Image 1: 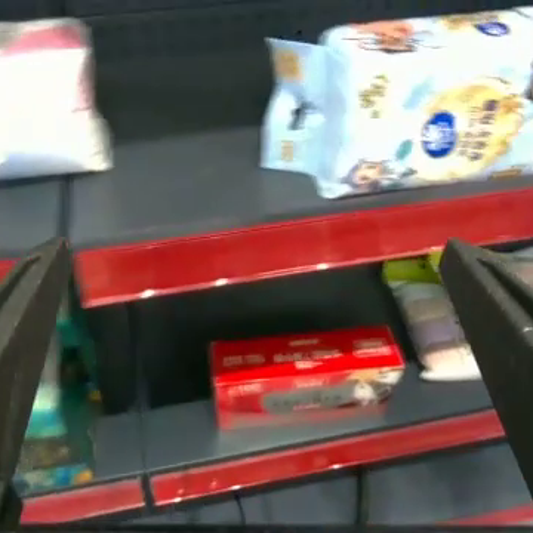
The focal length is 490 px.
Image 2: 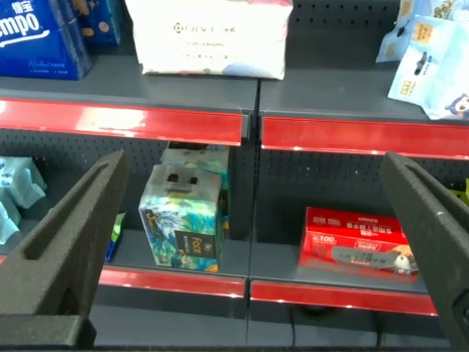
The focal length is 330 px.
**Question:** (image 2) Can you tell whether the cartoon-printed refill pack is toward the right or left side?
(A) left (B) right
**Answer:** A

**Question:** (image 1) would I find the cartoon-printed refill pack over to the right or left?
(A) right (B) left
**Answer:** A

